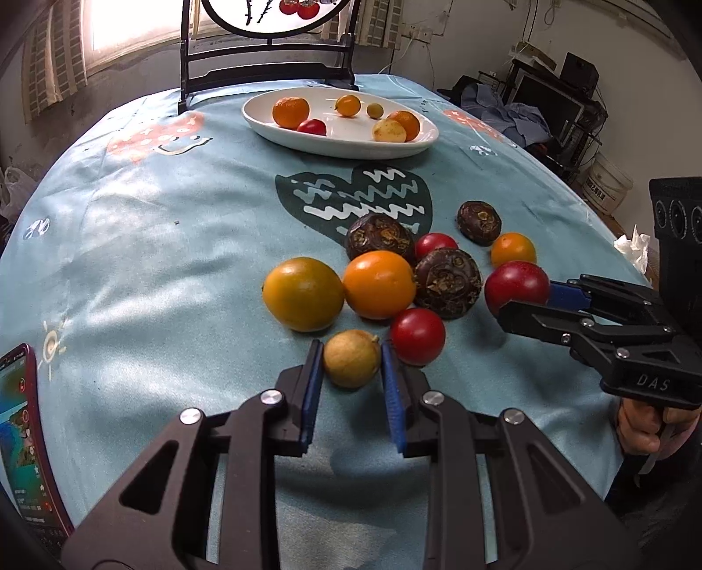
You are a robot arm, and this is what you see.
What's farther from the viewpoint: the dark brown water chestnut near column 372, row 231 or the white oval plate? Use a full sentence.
Out of the dark brown water chestnut near column 372, row 231 and the white oval plate, the one further from the camera is the white oval plate.
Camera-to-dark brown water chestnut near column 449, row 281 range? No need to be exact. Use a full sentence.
The dark brown water chestnut near column 449, row 281 is at a depth of 15cm.
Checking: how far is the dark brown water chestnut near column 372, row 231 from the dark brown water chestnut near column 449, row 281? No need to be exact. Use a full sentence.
The estimated distance from the dark brown water chestnut near column 449, row 281 to the dark brown water chestnut near column 372, row 231 is 6cm.
